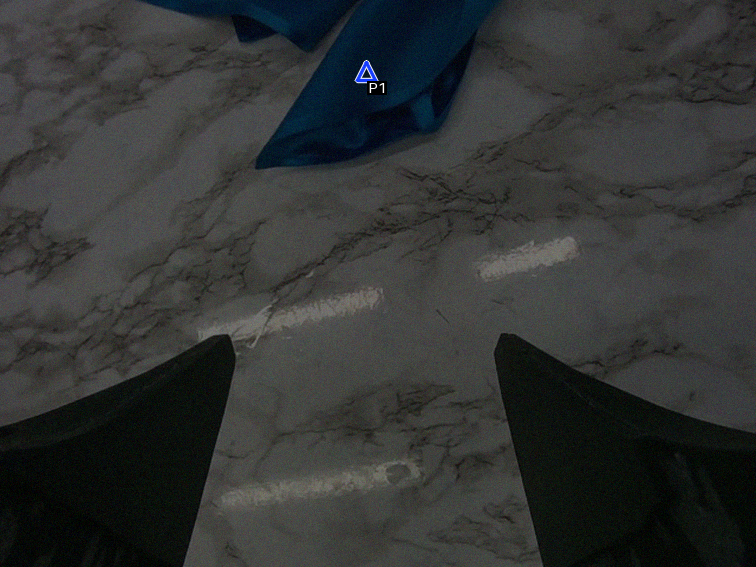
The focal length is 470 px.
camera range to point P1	30.6 cm
